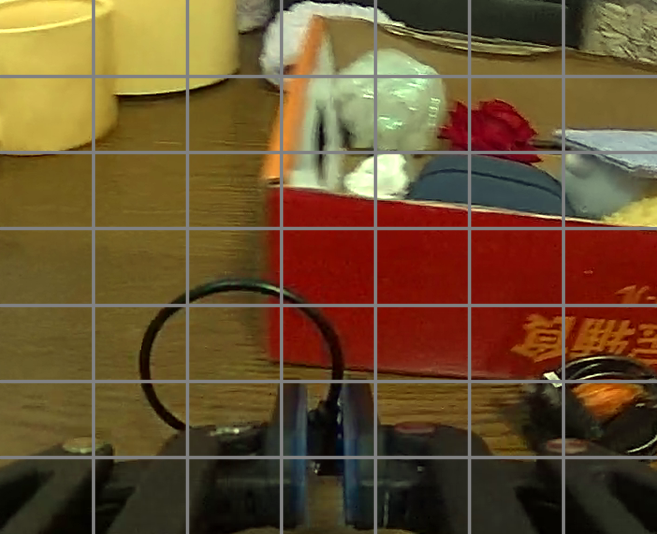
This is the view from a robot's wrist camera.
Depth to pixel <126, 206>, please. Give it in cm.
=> Approx. 33.0 centimetres.
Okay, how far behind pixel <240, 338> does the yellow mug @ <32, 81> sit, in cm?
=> Approx. 8.8 centimetres.
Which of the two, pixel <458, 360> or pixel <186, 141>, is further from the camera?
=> Pixel <186, 141>.
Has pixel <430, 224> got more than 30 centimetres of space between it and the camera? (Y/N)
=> N.
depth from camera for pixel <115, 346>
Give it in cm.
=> Approx. 24.7 centimetres.
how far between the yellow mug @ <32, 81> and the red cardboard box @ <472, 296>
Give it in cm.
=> Approx. 26.5 centimetres.
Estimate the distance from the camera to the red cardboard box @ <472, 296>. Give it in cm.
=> Approx. 22.0 centimetres.
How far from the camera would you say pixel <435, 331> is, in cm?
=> Approx. 23.0 centimetres.
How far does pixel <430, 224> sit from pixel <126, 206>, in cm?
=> Approx. 18.0 centimetres.
